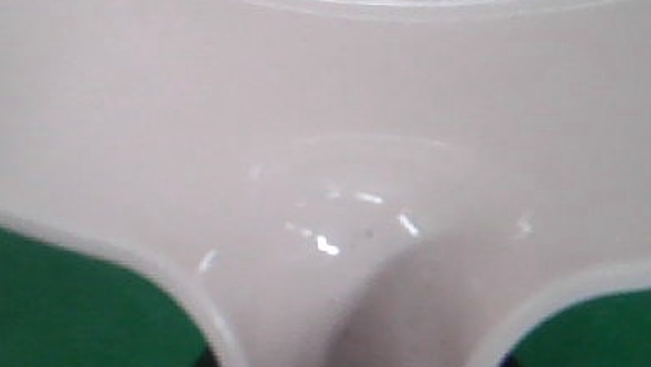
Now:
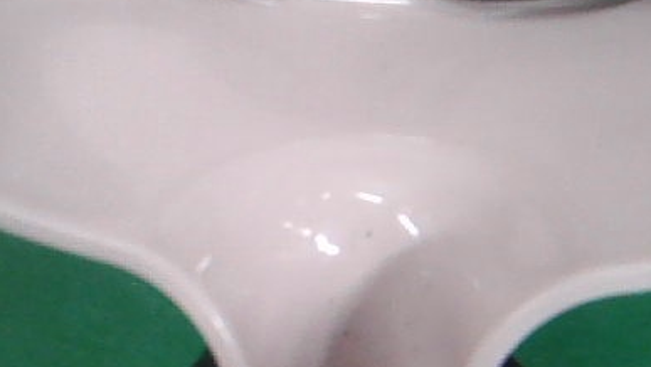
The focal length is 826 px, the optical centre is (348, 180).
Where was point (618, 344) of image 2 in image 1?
[622, 356]
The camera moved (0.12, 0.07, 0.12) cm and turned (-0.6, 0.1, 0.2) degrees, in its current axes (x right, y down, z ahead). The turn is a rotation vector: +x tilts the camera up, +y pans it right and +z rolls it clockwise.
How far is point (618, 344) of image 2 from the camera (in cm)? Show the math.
Same point in image 1: (622, 356)
Lens distortion: small
Corrected for the turn = (622, 356) rotated by (0.6, -0.1, -0.2) degrees = (620, 346)
Parallax in x = 620 − 618 = 2 px, too small to triangulate
Depth by eye ≈ 18.7 cm
